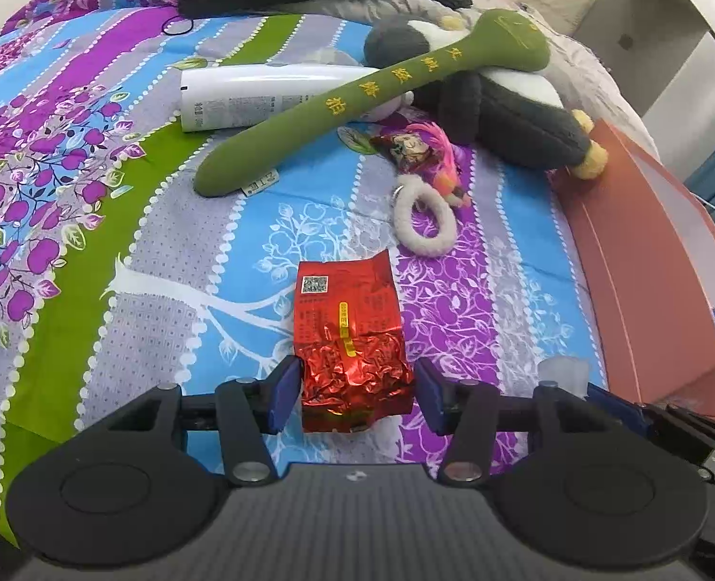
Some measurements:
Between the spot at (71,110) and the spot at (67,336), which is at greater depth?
spot at (71,110)
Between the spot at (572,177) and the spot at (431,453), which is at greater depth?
spot at (572,177)
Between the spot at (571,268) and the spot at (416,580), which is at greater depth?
spot at (571,268)
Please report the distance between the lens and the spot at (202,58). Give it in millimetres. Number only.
321
